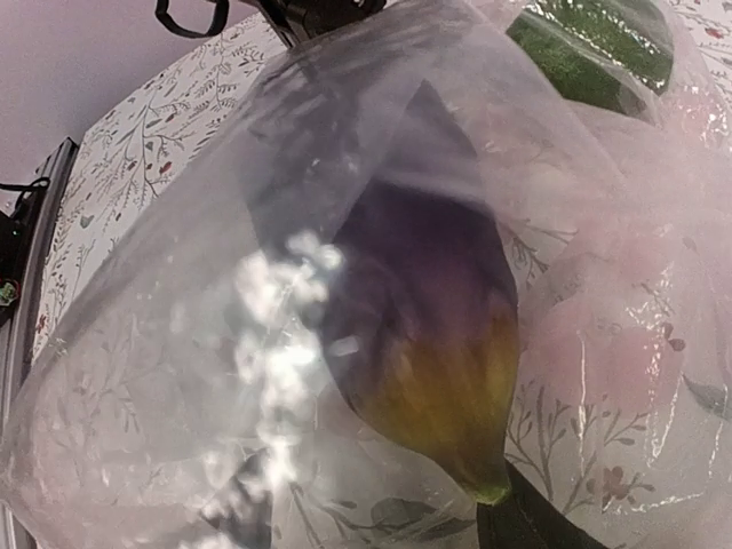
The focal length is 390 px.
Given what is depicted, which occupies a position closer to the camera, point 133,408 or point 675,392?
point 675,392

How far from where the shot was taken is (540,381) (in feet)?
0.356

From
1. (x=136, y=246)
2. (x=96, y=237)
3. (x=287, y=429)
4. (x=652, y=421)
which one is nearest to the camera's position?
(x=652, y=421)

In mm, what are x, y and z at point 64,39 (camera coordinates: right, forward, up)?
(-385, 327, 296)

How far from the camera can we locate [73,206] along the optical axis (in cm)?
28.3

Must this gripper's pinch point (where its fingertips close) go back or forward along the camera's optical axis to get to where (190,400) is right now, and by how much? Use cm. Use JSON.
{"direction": "forward", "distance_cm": 5.0}

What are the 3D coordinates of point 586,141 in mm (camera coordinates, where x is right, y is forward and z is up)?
(95, 145, 57)

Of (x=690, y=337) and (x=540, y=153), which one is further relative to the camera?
(x=540, y=153)

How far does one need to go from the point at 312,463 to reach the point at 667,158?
7.30 inches

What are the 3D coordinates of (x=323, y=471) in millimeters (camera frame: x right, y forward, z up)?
(-15, 114, -64)

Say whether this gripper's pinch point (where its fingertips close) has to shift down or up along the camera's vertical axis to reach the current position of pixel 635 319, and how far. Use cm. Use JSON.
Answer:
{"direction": "up", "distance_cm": 3.7}

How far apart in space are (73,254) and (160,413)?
0.180m

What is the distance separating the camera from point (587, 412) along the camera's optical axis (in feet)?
0.324

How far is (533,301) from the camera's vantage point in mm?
122

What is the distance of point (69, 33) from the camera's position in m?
0.325

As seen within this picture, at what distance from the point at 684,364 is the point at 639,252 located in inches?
1.70

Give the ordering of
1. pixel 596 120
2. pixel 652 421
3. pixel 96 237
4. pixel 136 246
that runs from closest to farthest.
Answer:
pixel 652 421 → pixel 596 120 → pixel 136 246 → pixel 96 237

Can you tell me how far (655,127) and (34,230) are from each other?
486mm

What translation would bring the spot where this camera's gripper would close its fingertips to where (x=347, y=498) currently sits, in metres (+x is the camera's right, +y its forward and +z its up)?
(-0.008, 0.014, -0.018)

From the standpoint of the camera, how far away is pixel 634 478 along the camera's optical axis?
8.4cm

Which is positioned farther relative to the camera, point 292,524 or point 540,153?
point 540,153

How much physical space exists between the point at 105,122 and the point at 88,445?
394 mm

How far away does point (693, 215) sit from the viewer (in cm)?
11.4

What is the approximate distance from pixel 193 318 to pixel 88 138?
1.252 feet

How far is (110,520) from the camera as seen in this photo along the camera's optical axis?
0.124 m

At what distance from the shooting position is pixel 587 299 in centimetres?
11.6

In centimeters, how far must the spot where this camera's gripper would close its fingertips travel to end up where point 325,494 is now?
2.9
